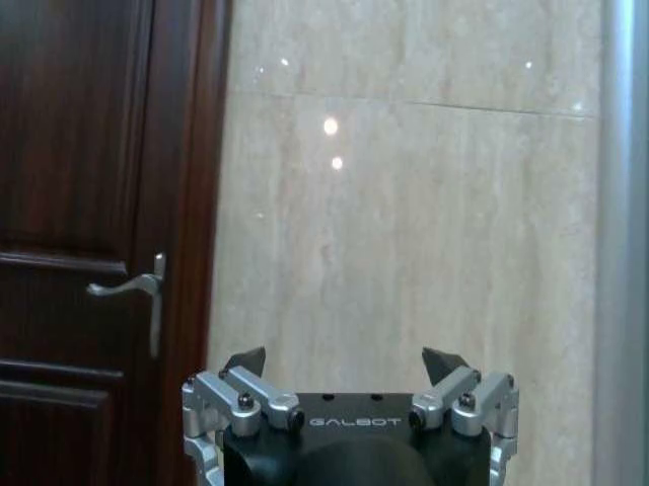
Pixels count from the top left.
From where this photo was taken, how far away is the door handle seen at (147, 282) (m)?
about 0.497 meters

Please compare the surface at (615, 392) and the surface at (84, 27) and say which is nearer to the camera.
the surface at (615, 392)

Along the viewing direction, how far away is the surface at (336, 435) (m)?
about 0.120 meters

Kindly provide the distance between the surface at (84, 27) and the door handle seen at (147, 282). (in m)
about 0.365 meters

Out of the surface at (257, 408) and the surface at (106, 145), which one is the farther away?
the surface at (106, 145)

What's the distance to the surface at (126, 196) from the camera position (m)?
about 0.552 meters

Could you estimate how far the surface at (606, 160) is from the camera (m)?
about 0.403 meters

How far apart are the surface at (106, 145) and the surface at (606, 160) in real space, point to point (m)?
about 0.733 meters

